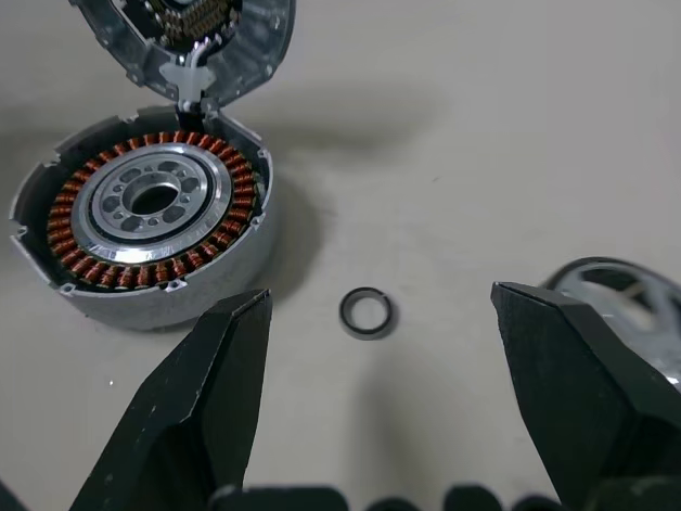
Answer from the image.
> What is the distance between the camera and the spoked rotor at x=626, y=303 in inches? Tell me briefly.
Looks like 5.9 inches.
> For this image, determine the depth of point x=313, y=333. (in inches) Tell me briefly.
6.1 inches.
> Looking at this photo, what's the depth of point x=50, y=165 in inches? Answer in a sentence.
It's 6.5 inches away.
> distance from point x=300, y=264 to the spoked rotor at x=626, y=303 in inches? Answer in a sentence.
It comes to 4.7 inches.
> How far is point x=50, y=165 located from point x=196, y=119 in inches? Tell me briefly.
Estimated: 2.4 inches.
> Where along the depth axis is point x=64, y=290, counting from the camera in inches? Tell me briefly.
5.3 inches from the camera.
> Checking: how far is point x=64, y=290 from point x=216, y=120 in inches? Tell me briefly.
Just about 3.5 inches.
> Check whether the distance from the camera to point x=196, y=119 is below 3 inches. Yes or no?
no
